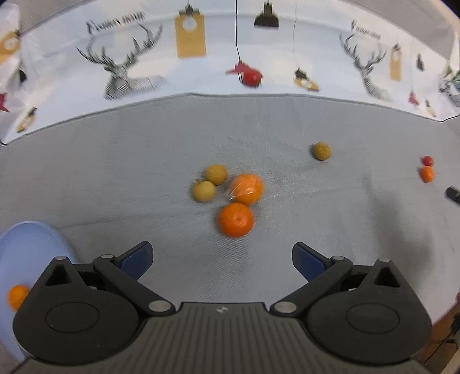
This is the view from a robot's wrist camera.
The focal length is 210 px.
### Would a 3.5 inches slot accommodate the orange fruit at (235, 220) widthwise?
Yes.

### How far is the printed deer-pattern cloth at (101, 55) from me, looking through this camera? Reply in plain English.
The camera is 12.7 inches from the printed deer-pattern cloth at (101, 55).

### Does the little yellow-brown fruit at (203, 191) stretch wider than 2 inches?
No.

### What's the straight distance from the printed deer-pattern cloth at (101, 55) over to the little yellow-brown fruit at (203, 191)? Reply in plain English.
It's about 15.0 inches.

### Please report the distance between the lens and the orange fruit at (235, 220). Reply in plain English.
About 8.4 inches.

